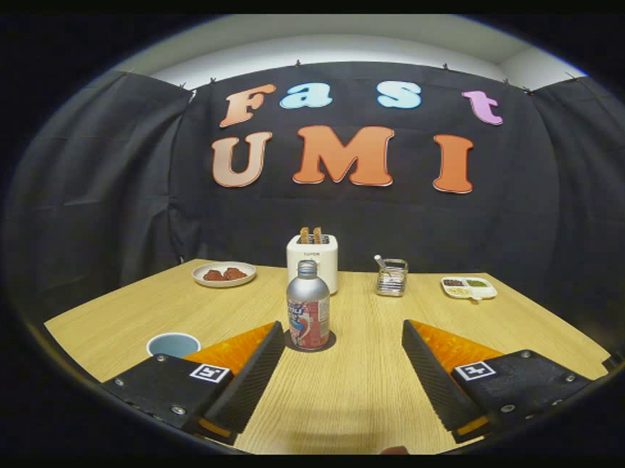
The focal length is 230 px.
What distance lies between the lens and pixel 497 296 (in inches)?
19.35

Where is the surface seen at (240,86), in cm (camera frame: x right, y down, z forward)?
(-36.3, -78.9, 83.0)

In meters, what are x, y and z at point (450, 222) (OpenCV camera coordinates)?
(0.482, -0.048, 0.715)

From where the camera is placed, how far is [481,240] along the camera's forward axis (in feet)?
2.247

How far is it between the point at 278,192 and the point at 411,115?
60.3 centimetres

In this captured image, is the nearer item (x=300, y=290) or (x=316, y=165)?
(x=300, y=290)

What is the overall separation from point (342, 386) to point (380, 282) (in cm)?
39.4

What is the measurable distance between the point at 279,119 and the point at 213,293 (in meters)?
0.764

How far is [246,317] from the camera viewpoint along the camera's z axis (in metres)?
0.482

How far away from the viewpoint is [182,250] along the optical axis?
0.972 metres

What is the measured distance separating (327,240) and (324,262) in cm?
11.1

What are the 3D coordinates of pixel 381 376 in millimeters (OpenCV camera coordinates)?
(97, 247, 272)

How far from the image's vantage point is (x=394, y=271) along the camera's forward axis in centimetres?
60.5

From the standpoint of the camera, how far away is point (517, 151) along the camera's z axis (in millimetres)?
567

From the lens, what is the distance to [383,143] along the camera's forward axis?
0.734 meters

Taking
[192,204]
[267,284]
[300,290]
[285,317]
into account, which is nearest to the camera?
[300,290]

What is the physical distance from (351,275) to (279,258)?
30.3cm

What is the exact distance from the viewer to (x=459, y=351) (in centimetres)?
8.5

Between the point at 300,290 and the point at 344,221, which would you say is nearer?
the point at 300,290

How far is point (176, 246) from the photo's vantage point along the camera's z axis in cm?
96.9

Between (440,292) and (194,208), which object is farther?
(194,208)

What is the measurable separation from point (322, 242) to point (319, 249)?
0.249ft

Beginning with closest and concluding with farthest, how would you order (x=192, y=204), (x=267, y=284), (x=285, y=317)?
(x=285, y=317) < (x=267, y=284) < (x=192, y=204)
